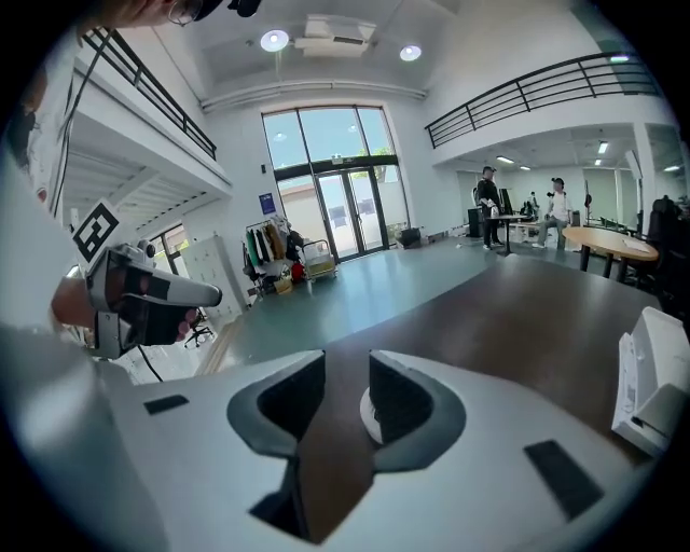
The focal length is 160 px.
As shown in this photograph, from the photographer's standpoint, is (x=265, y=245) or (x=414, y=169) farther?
(x=414, y=169)

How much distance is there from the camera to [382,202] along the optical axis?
175.22 inches

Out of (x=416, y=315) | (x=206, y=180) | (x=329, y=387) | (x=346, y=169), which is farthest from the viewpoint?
(x=346, y=169)

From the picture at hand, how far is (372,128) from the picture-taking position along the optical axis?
3.81 metres

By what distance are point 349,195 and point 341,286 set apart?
2606mm

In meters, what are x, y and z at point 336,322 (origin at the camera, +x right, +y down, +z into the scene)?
(-0.090, 0.606, 1.916)

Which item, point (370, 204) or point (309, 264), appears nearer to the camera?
point (309, 264)

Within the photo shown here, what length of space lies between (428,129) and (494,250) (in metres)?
4.30

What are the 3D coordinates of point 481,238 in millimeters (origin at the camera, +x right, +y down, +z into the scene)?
(4007, -998, 3878)

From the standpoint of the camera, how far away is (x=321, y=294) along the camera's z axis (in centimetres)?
276.4

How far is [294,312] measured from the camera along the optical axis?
7.809 feet

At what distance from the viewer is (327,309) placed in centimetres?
225.9

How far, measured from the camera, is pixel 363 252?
4.58 metres

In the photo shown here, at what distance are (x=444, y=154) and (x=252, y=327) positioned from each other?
632.0 cm

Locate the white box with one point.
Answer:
(647, 377)

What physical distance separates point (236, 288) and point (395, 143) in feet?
19.17

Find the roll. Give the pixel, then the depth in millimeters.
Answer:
(366,415), 235 millimeters

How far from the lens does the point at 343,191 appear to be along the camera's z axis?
4046 mm

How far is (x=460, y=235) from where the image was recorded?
4.71 meters
